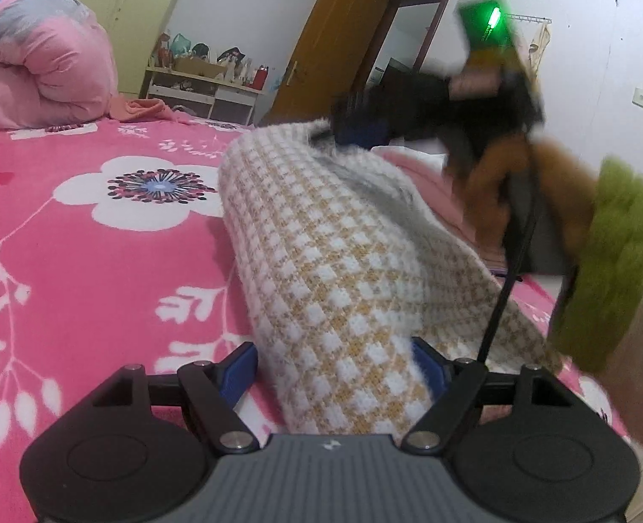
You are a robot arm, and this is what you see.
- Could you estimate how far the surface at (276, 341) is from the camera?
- about 14 cm
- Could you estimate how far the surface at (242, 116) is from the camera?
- about 202 cm
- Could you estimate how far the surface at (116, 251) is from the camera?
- about 21 cm
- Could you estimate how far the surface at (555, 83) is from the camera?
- about 101 cm
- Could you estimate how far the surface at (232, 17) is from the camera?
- about 179 cm
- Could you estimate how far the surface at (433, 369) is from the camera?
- about 11 cm
